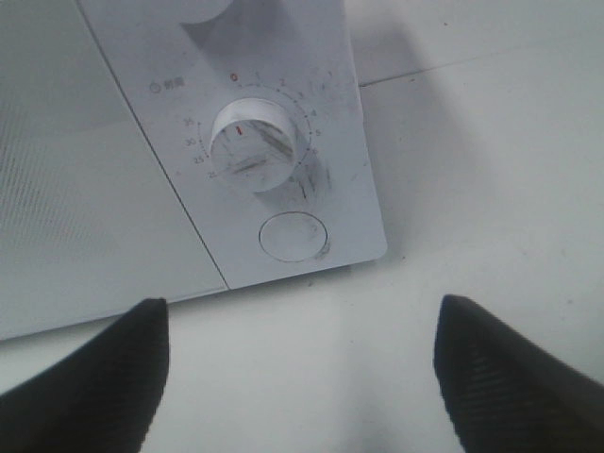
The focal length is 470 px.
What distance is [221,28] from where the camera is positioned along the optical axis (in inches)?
6.98

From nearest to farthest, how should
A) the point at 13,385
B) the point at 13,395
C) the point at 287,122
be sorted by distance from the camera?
1. the point at 13,395
2. the point at 287,122
3. the point at 13,385

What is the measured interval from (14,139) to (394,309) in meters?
0.197

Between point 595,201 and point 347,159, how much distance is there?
0.515ft

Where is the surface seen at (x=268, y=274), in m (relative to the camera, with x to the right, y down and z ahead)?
(-0.019, 0.037, 0.262)

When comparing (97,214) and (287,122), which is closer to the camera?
(287,122)

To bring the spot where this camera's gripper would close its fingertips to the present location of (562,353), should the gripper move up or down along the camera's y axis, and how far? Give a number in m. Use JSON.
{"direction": "down", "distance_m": 0.032}

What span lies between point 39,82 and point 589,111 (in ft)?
1.120

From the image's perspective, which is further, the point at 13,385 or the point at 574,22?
the point at 574,22

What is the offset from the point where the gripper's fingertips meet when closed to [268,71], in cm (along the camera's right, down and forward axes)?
(-1.4, -8.6, 6.8)

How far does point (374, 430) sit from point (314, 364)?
45mm

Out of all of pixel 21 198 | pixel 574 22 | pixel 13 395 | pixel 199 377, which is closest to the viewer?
pixel 13 395

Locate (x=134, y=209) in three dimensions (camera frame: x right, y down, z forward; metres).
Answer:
(-0.082, 0.000, 0.232)

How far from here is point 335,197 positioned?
0.753 feet

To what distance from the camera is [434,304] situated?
0.245 m

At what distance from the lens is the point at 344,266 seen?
283 mm

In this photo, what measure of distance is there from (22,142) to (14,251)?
0.231ft

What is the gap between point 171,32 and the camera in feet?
0.584

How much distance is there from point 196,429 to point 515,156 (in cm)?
25.7

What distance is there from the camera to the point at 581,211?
26.7cm

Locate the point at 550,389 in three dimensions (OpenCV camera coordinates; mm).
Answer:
(40, 29, 77)

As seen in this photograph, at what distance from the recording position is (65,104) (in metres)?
0.197

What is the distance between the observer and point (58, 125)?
203mm

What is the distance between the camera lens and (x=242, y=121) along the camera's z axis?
184 millimetres

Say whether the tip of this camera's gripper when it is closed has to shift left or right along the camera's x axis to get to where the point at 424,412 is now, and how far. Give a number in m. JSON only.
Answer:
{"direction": "right", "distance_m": 0.052}

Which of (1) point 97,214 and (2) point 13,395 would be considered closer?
(2) point 13,395

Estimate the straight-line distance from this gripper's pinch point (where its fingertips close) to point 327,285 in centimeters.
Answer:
15.7
